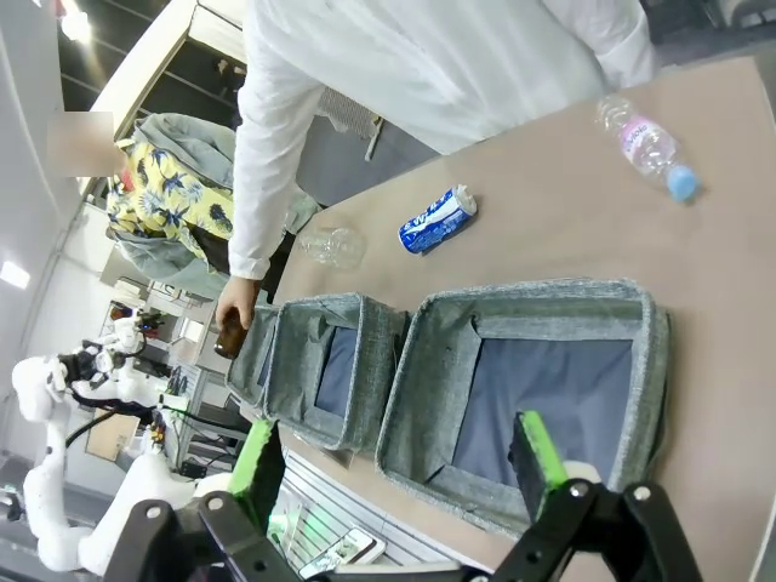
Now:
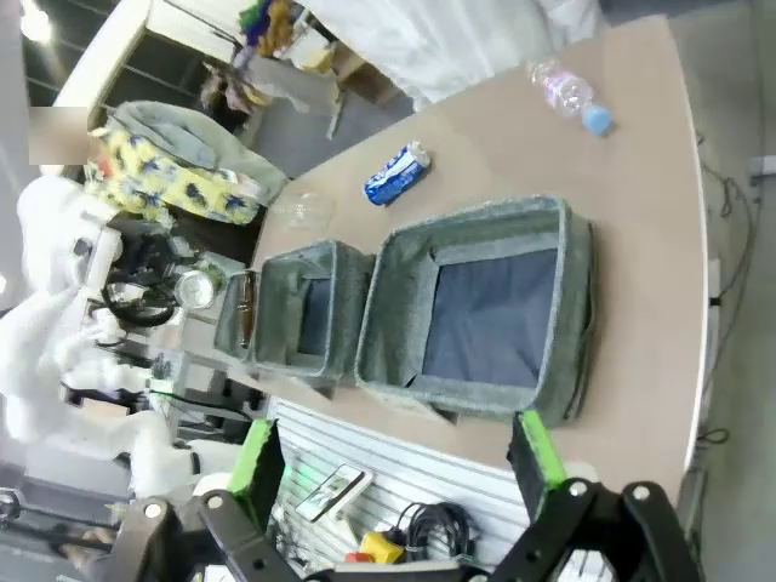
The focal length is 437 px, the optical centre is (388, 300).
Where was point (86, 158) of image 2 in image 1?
[113, 171]
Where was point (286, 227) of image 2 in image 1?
[312, 263]
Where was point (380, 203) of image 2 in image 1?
[416, 251]
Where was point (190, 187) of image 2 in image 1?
[215, 208]
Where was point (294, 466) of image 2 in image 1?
[301, 515]
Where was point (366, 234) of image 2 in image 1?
[399, 285]
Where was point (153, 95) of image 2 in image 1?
[190, 103]
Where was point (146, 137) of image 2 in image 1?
[170, 152]
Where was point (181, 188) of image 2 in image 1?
[205, 209]
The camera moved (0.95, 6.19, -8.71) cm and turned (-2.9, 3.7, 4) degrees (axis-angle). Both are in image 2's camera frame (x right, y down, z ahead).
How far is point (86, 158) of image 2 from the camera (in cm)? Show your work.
Match in image 1: (113, 171)
Lens distortion: too large to triangulate
Depth by eye ≈ 114.9 cm
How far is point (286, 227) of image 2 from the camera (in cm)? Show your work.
Match in image 1: (312, 263)
Lens distortion: small
Without the rotation = (312, 263) rotated by (2.9, -3.7, -4) degrees = (279, 246)
Parallax in y = 246 - 227 = 19 px
Pixels from centre = 246 - 300 = -54 px
Depth = (focal length * move down - pixels from centre * move ahead) / parallax = (437 * 6.19 - (-54) * (-8.71)) / 19 = (2705.03 - 470.34) / 19 = 2234.69 / 19 = 117.6 cm
